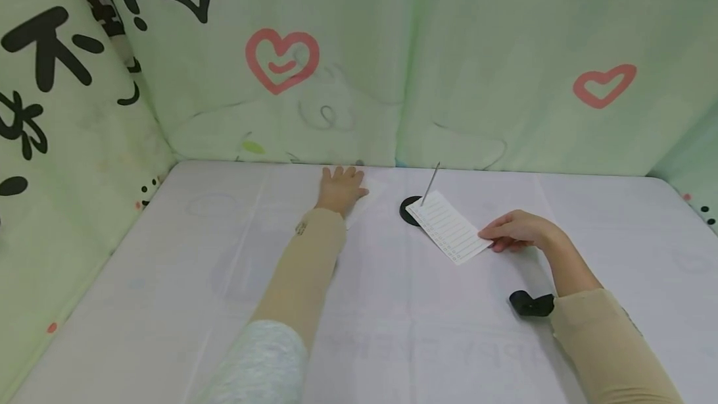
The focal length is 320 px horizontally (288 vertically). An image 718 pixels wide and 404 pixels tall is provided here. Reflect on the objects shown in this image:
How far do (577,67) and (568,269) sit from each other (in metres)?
0.345

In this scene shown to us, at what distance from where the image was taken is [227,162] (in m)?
0.665

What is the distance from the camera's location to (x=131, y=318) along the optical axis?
1.436ft

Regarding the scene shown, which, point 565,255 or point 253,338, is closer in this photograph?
point 253,338

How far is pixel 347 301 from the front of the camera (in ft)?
1.531

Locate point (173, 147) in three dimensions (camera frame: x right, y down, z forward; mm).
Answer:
(-368, -119, 625)

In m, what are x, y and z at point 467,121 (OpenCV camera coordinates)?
(0.192, -0.159, 0.563)

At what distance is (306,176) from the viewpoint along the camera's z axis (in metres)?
0.644

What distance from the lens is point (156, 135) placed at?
575 mm

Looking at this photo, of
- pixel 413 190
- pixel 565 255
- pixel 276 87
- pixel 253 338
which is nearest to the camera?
pixel 253 338

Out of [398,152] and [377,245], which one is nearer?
[377,245]

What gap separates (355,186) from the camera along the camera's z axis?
1.905ft

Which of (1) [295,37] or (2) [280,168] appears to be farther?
(2) [280,168]

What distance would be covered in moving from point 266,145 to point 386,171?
245mm

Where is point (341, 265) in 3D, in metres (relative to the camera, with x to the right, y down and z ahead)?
(-0.027, 0.109, 0.503)

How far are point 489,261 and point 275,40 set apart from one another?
0.502 metres

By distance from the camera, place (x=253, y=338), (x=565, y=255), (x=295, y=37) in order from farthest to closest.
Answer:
(x=295, y=37) > (x=565, y=255) > (x=253, y=338)

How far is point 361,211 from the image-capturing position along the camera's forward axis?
57.3 centimetres

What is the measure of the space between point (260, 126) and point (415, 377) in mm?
506

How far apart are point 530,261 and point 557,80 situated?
0.321 meters

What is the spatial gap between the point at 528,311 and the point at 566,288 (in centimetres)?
5.8

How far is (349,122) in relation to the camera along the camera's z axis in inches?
23.34

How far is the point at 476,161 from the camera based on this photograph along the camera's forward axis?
643 millimetres
